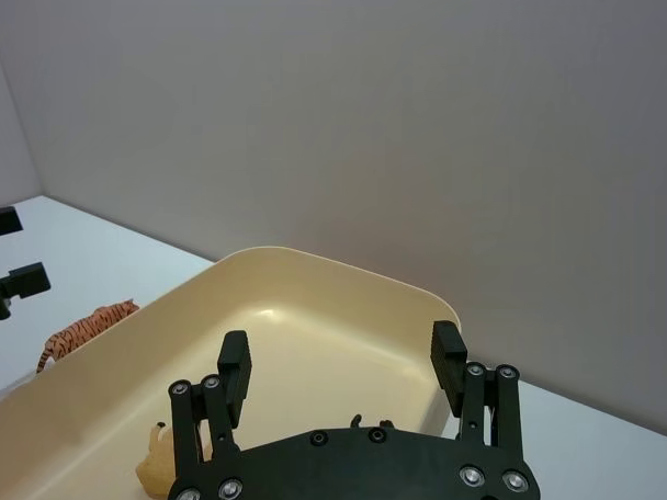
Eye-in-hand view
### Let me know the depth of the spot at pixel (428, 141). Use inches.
About 13.8 inches.

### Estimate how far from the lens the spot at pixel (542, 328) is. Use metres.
The camera is 0.380 metres from the spot at pixel (542, 328).

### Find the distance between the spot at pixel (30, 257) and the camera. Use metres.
Depth: 0.581 metres.

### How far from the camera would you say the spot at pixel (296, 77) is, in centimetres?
Looks like 38.7 centimetres.

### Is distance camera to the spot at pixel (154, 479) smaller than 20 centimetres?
no

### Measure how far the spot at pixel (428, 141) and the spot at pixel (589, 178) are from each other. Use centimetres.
Just about 12.0 centimetres.

